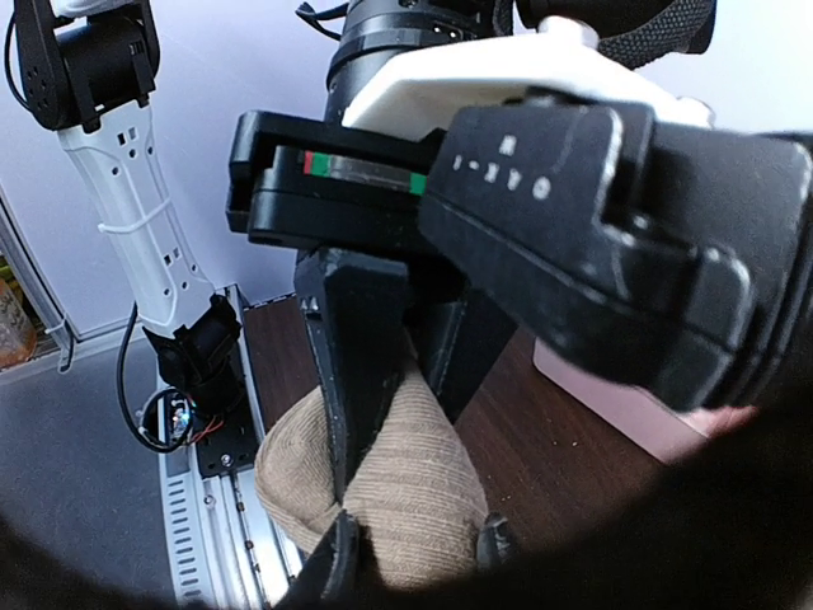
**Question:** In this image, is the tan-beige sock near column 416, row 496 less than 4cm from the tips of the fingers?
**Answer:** yes

